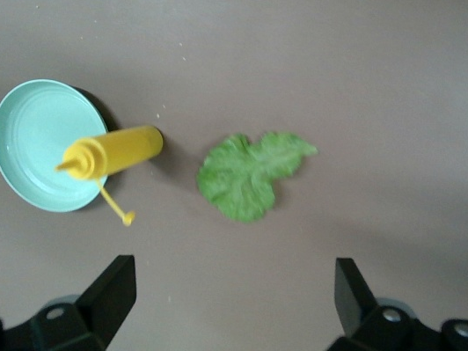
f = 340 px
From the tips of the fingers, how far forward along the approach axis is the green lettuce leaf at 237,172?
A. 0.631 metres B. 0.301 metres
B
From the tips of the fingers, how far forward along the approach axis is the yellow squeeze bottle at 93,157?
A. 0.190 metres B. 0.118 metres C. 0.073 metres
A
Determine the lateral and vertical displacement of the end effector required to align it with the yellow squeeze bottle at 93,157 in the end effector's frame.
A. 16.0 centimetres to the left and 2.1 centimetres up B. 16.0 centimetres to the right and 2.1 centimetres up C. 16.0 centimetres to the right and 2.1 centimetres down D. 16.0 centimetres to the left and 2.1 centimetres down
A
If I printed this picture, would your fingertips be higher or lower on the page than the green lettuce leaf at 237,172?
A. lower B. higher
A
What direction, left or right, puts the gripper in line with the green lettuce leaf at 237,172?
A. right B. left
B
